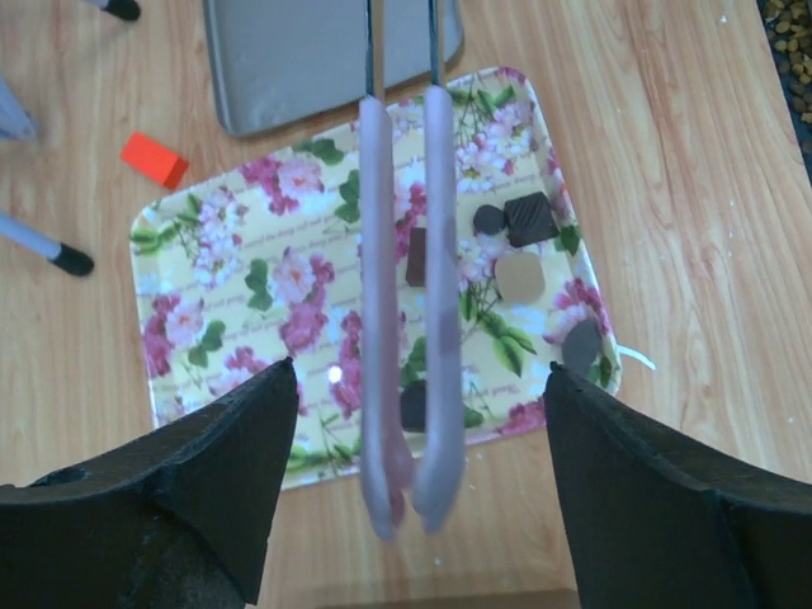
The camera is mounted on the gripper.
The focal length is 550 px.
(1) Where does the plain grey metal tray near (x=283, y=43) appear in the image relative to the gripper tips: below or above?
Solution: above
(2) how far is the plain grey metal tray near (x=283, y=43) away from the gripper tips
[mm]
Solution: 339 millimetres
